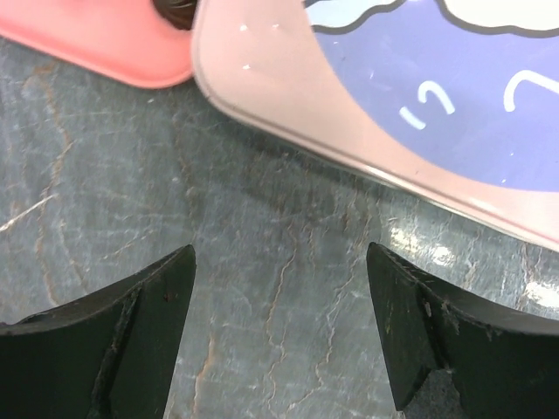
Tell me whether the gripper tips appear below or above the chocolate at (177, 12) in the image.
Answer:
below
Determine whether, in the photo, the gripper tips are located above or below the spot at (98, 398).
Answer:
above
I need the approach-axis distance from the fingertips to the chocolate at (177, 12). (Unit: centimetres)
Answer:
about 7.1 centimetres
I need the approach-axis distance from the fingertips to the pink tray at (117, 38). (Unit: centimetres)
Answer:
about 7.9 centimetres
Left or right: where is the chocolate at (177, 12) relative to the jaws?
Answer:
left
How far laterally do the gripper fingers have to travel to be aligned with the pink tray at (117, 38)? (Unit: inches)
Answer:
2.9 inches left
